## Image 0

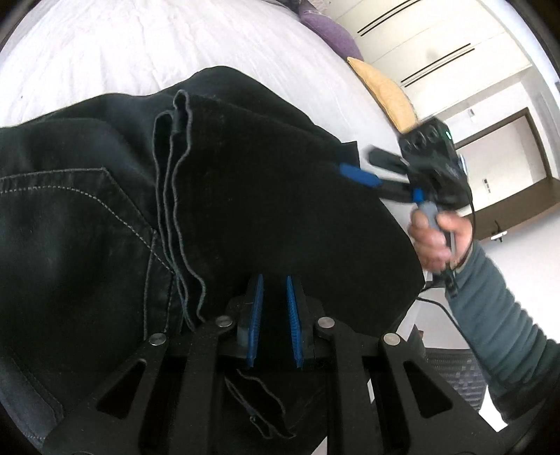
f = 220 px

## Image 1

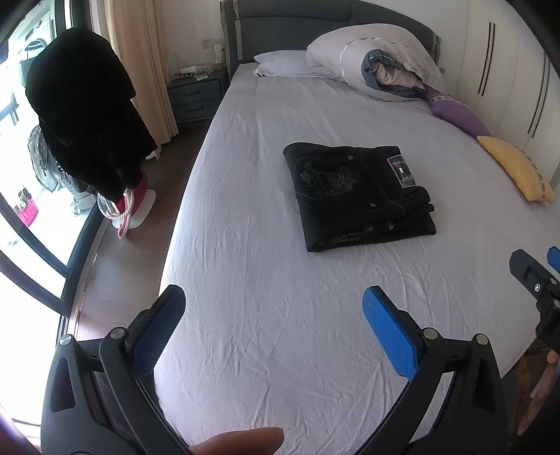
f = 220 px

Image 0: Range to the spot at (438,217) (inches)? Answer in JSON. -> {"result_in": 7.3}
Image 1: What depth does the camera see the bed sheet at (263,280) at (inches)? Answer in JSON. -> {"result_in": 9.5}
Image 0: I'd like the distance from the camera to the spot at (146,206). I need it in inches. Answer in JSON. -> {"result_in": 3.9}
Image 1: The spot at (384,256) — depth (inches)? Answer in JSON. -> {"result_in": 10.1}
